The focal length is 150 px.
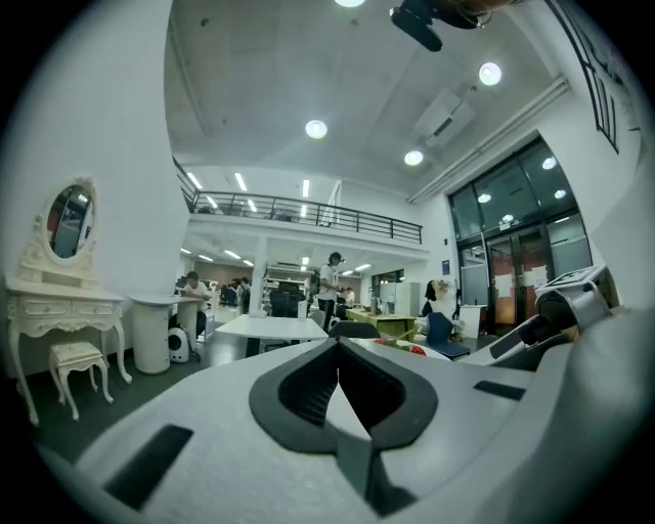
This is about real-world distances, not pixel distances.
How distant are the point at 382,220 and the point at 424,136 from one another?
3.140m

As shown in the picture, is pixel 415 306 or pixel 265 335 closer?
pixel 265 335

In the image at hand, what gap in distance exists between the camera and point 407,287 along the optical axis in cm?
548.8

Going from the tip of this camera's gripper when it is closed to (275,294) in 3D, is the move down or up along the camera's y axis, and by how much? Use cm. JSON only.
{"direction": "down", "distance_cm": 41.0}

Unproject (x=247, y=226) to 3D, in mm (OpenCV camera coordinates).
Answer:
(-2312, -971, 3835)

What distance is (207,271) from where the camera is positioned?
22.278 ft

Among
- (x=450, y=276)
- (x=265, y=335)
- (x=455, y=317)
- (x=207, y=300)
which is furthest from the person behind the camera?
(x=450, y=276)

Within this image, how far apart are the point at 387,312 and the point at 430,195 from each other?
5431 mm

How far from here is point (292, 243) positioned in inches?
171.99

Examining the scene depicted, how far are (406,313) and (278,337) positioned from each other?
559.3 centimetres

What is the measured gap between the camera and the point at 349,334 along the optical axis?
1.147m

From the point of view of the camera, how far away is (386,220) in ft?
17.176

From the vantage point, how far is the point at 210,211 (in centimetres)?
393.0

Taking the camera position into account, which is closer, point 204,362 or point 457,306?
point 204,362

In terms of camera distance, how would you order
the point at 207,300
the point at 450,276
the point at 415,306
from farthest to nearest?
the point at 415,306
the point at 450,276
the point at 207,300

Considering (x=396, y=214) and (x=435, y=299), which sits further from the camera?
(x=396, y=214)

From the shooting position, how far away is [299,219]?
452.9 centimetres

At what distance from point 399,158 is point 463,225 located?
3.190m

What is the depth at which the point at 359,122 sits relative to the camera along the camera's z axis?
358.8 centimetres

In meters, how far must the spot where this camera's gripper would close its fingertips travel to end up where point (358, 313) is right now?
2.492

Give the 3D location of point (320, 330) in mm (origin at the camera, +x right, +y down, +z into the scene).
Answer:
(-90, 522, 1136)

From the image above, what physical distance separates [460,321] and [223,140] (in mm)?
8815

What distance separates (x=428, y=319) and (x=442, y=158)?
5486 millimetres

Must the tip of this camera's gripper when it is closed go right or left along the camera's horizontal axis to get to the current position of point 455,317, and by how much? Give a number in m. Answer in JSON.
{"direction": "right", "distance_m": 3.448}

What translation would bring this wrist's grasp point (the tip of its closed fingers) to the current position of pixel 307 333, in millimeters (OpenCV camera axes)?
(-180, 434, 896)

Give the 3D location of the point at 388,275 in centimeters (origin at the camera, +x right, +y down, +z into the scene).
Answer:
(281.0, 67.4, 754.2)

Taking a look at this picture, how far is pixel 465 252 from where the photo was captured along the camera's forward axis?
13.563ft
